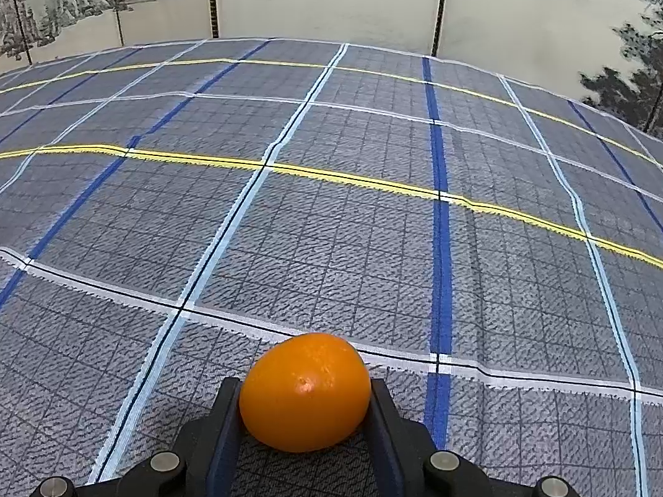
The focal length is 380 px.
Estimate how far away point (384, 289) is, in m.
0.157
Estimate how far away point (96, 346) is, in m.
0.138
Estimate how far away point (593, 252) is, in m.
0.177
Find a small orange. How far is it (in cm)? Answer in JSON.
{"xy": [305, 392], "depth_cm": 9.6}
